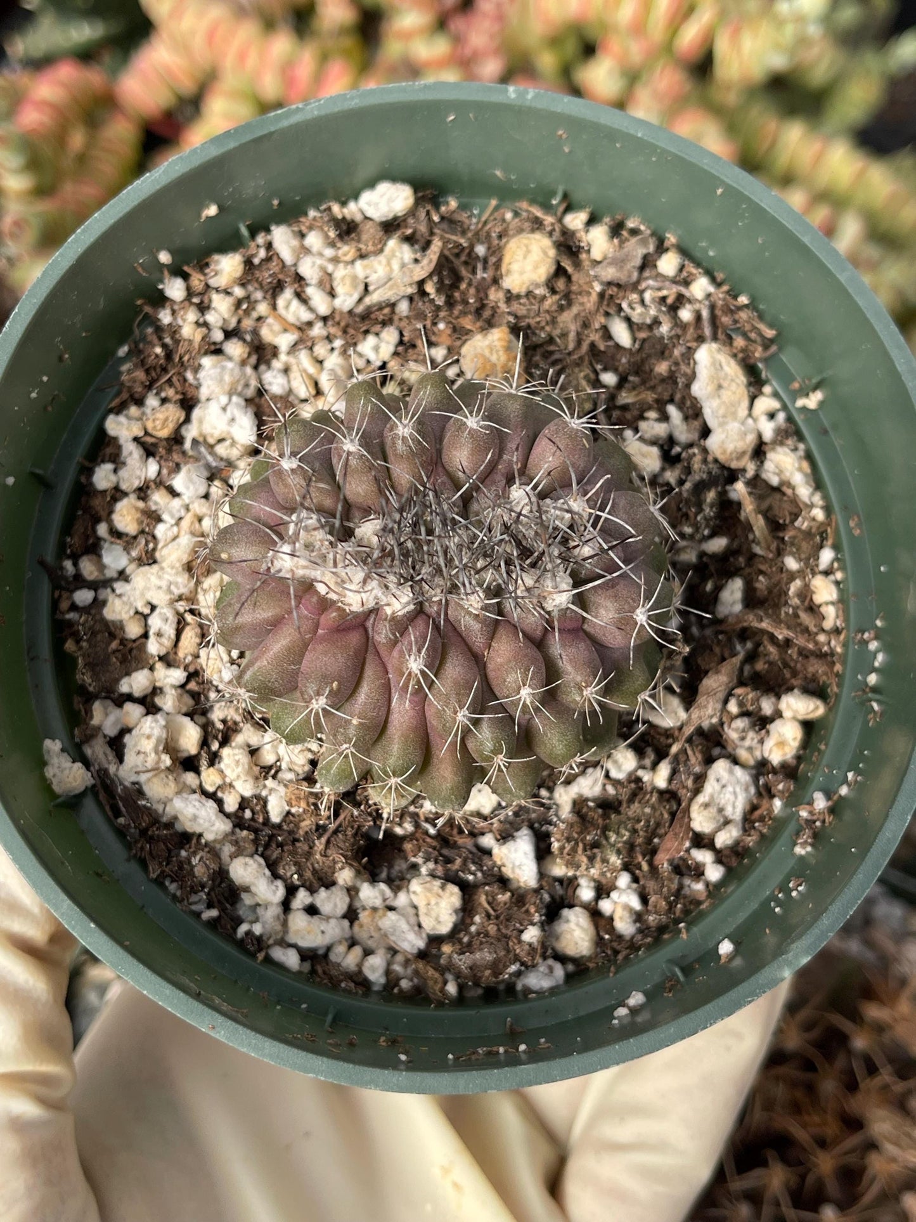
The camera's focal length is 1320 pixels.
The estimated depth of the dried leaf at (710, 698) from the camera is 6.1 inches.
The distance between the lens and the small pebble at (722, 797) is 6.1 inches.
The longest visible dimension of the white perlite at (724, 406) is 0.6 inches.
